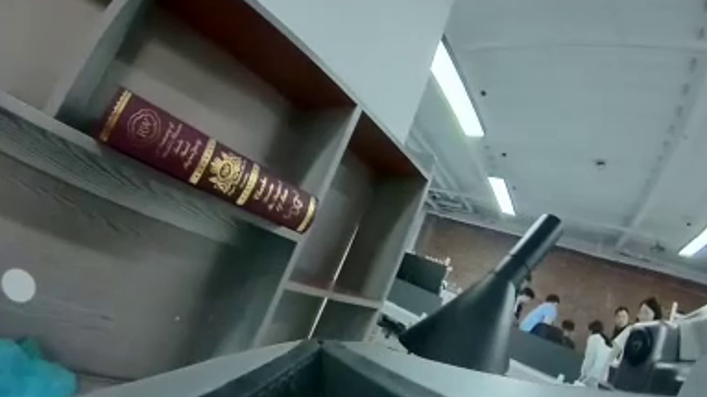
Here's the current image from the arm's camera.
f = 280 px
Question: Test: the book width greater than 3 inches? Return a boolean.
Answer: False

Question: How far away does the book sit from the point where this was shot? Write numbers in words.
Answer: Seven inches

